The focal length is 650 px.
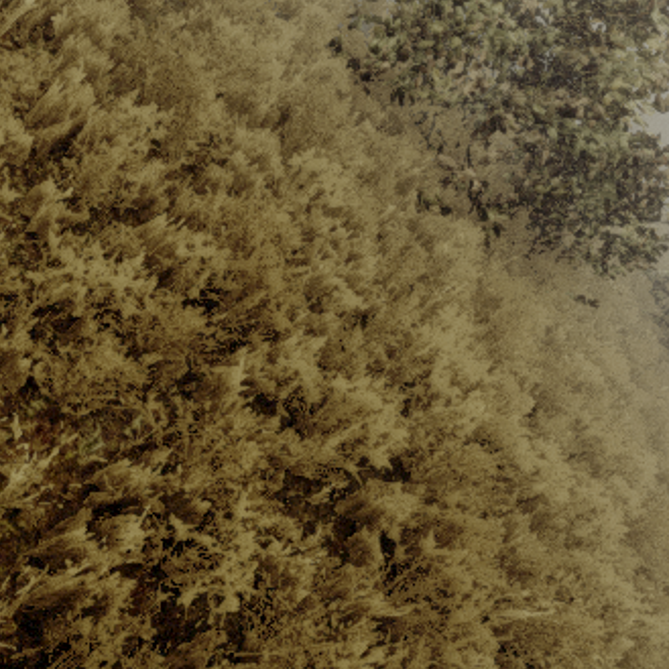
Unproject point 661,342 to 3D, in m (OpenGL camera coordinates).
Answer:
(6.14, -0.08, -12.53)

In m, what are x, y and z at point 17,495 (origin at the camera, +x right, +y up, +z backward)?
(-1.32, -0.65, -2.74)

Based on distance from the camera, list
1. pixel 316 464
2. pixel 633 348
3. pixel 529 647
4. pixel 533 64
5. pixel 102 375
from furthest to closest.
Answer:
pixel 633 348
pixel 533 64
pixel 529 647
pixel 316 464
pixel 102 375

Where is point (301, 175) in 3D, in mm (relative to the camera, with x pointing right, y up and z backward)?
(-271, 1312, -5179)

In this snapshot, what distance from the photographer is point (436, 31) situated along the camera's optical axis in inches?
246

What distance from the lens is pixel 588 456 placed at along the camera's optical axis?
24.4 ft

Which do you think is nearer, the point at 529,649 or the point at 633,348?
the point at 529,649

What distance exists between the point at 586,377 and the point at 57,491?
22.4 feet

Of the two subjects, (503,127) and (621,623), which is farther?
(503,127)

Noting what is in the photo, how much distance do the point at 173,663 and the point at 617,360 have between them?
720 centimetres

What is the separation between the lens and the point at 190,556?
10.2 ft

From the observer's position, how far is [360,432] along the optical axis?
422 cm

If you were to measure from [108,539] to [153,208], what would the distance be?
6.71 ft

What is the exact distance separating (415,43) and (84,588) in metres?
5.99

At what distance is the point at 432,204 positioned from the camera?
7392mm

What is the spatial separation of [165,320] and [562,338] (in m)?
6.56

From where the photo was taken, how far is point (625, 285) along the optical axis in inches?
471

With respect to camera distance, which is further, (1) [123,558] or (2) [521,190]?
(2) [521,190]

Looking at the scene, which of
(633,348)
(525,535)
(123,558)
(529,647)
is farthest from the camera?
(633,348)

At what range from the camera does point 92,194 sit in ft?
12.2

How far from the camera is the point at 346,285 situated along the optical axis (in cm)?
535

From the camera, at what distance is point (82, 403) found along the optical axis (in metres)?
3.21

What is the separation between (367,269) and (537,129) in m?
4.50
